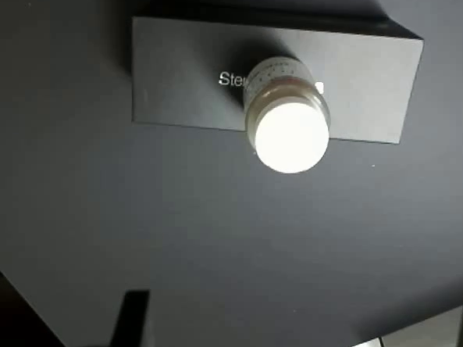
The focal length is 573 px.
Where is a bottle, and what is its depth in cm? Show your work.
Pixel: (290, 121)
Opposite edges: (245, 116), (328, 113)
Size in pixels = √((328 − 245)² + (116 − 113)²) = 83 px
Physical size ≈ 4.8 cm
Depth = focal length × physical size ÷ size in pixels = 573 × 4.8 ÷ 83 = 33.1 cm
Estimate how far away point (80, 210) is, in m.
0.582
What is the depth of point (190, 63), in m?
0.404
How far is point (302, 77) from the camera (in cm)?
36.6
